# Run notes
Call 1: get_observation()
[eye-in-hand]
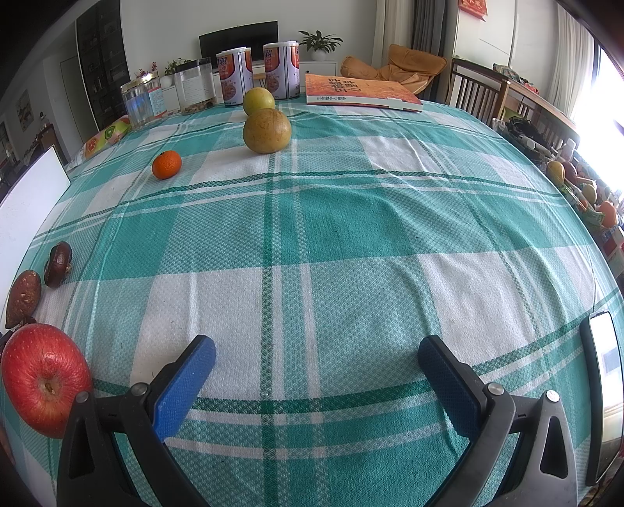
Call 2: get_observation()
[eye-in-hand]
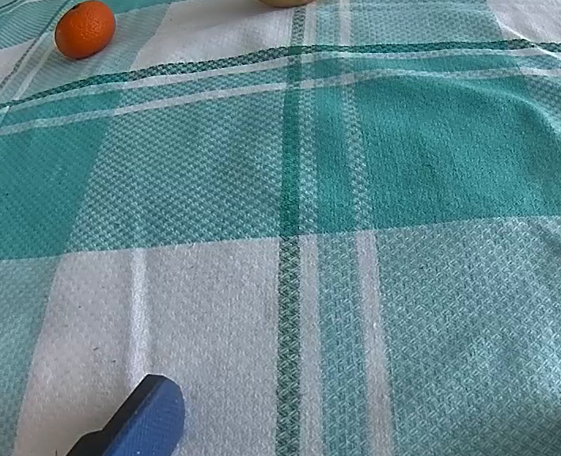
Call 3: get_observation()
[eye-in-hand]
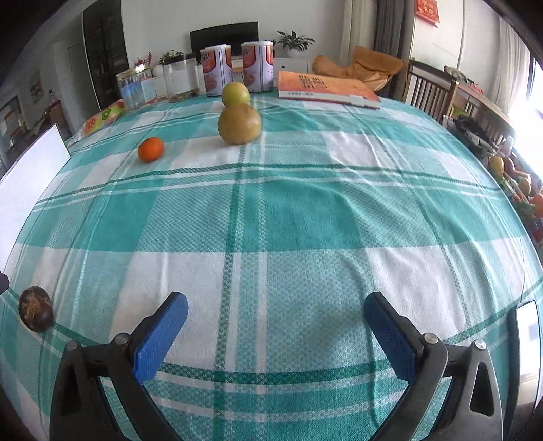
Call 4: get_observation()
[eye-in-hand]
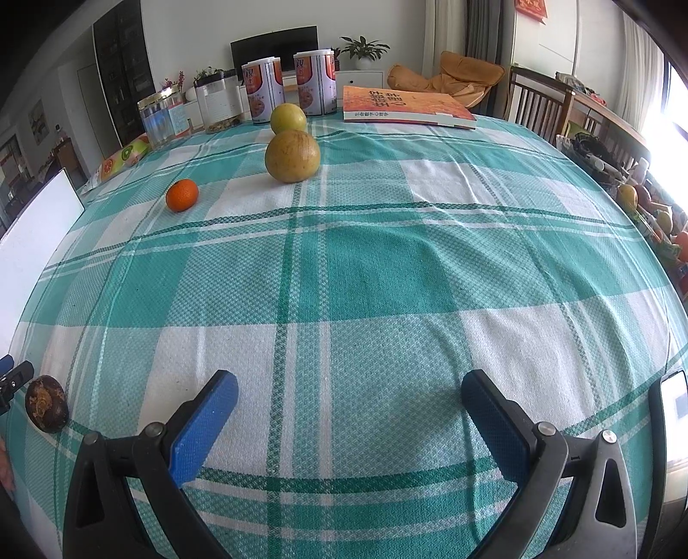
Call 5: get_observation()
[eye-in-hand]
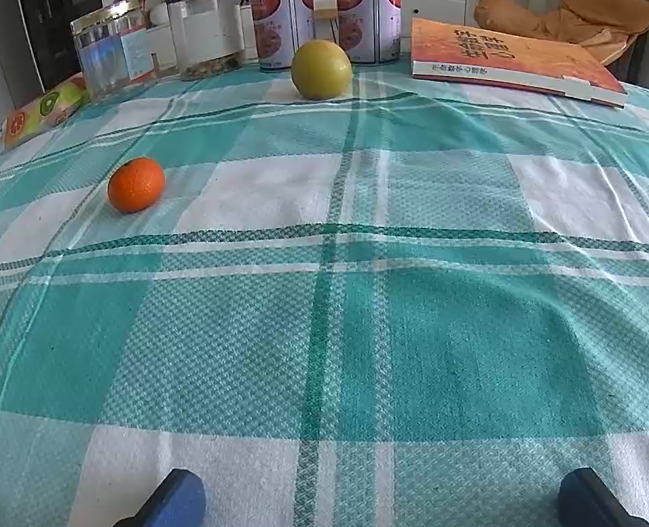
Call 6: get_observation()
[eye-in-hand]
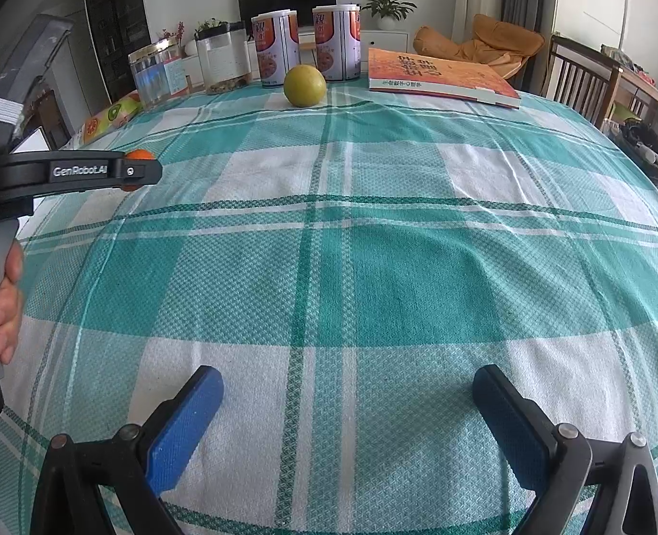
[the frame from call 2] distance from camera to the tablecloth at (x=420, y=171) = 15 cm
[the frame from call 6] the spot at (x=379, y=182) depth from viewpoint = 19 cm
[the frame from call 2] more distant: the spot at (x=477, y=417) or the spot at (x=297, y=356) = the spot at (x=297, y=356)
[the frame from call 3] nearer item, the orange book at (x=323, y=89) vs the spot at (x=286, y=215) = the spot at (x=286, y=215)
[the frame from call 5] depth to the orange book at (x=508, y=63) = 33 cm
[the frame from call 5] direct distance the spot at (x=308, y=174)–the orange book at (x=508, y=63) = 24 cm
